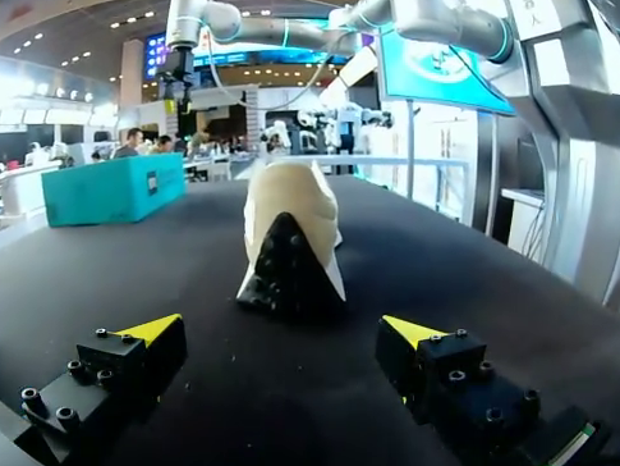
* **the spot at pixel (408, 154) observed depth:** 1.629 meters
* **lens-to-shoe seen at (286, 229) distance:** 0.190 meters
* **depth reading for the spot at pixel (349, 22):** 0.618 meters
